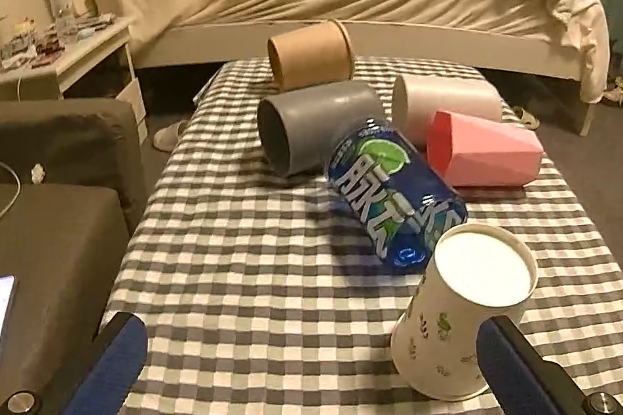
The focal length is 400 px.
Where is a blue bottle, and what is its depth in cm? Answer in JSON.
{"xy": [395, 198], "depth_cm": 24.1}
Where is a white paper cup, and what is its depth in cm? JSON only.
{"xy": [459, 311], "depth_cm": 16.4}
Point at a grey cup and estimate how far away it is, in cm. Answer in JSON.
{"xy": [315, 131], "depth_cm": 32.2}
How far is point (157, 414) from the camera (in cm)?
19.1
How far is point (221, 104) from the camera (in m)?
0.464
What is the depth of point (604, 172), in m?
1.232
